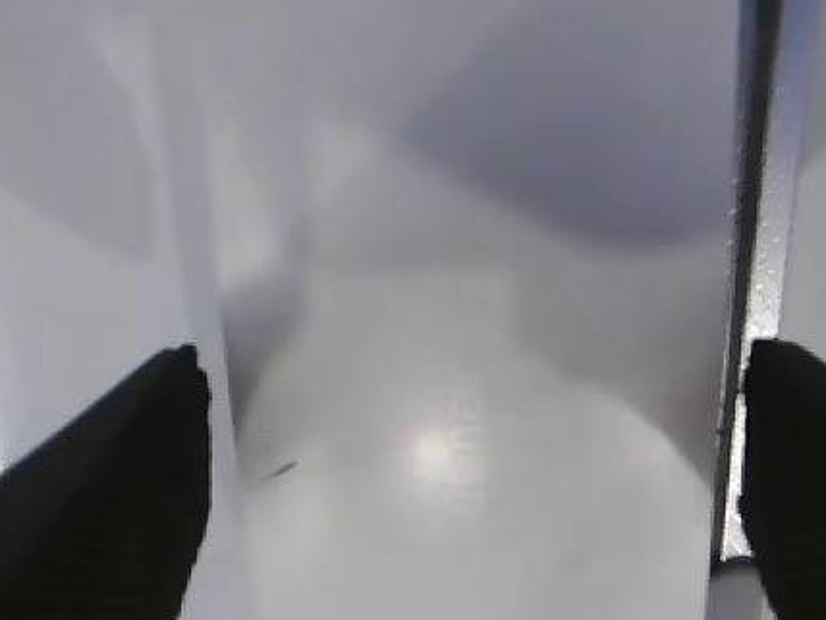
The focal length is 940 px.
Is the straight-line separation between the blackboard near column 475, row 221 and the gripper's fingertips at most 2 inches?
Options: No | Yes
Yes
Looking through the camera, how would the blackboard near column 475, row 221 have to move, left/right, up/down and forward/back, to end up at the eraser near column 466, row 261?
Left by 0.0 inches, then down by 0.2 inches, then forward by 0.1 inches.
